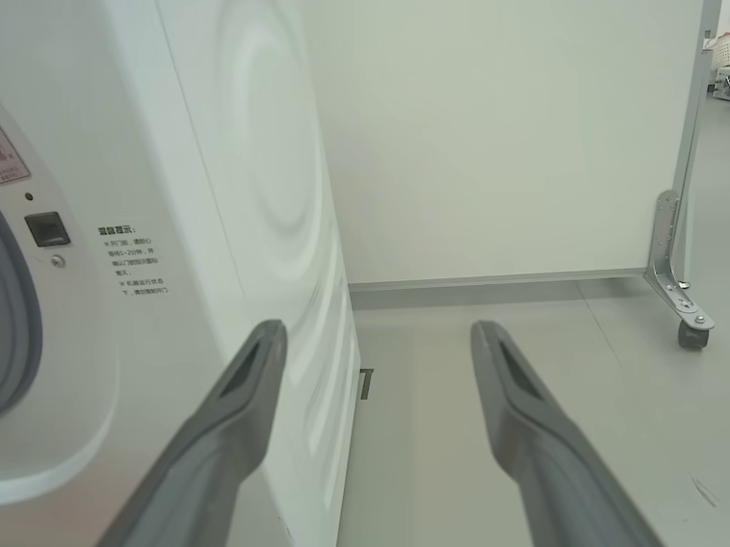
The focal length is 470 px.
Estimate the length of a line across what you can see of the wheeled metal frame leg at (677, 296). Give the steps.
Actual span ~ 26.5 cm
Opposite edges: (655, 212), (691, 347)
Apparent span = sqrt((691 - 655)**2 + (347 - 212)**2) = 140 px
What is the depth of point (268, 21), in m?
0.456
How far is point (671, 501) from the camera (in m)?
0.596
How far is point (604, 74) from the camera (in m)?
0.775
